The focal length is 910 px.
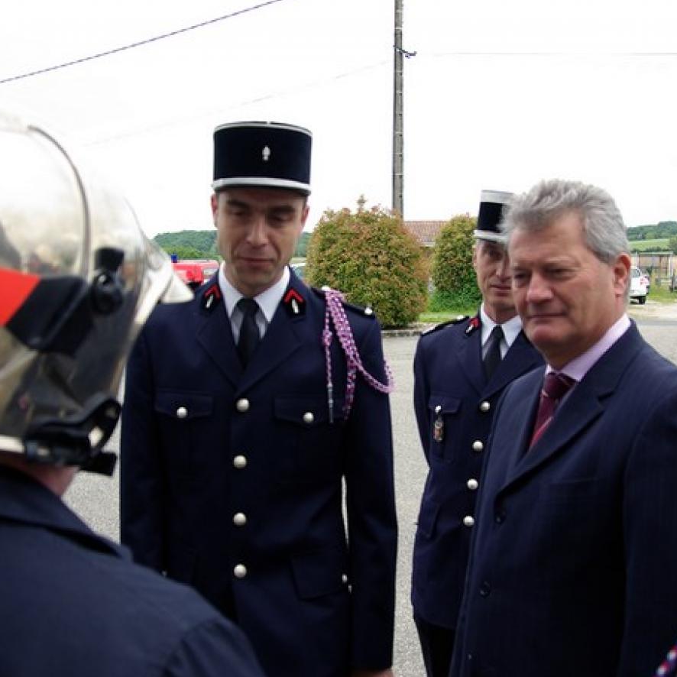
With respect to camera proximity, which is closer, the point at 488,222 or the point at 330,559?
the point at 330,559

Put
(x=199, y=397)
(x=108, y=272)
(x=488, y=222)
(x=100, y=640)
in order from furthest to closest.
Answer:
(x=488, y=222) → (x=199, y=397) → (x=108, y=272) → (x=100, y=640)

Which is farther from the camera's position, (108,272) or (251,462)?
(251,462)

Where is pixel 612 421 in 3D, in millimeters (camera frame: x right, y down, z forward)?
(553, 167, 1830)

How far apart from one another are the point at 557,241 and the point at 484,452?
0.88 metres

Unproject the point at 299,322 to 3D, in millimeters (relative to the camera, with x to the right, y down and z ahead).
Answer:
(-103, -43, 2377)

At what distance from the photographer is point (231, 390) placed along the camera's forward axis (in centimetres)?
227

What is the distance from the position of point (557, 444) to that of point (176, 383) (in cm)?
96

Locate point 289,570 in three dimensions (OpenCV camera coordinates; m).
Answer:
(-0.12, 0.57, 2.23)

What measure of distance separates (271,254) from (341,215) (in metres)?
15.5

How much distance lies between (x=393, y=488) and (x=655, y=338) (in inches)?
616

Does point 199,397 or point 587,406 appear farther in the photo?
point 199,397

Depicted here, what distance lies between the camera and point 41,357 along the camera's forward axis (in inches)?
38.4

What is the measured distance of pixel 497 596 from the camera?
6.34ft

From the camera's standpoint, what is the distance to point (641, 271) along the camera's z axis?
31897mm

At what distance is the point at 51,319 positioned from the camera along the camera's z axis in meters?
0.97

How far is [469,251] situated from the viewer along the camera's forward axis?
21723 millimetres

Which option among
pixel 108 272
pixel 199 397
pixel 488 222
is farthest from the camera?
pixel 488 222

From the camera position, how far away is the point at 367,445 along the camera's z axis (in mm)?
2348

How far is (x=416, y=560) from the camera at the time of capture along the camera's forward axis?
296 centimetres

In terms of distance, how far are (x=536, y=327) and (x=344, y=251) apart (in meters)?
15.3

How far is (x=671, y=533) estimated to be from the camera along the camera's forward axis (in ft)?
5.47

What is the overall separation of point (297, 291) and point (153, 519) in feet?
2.30
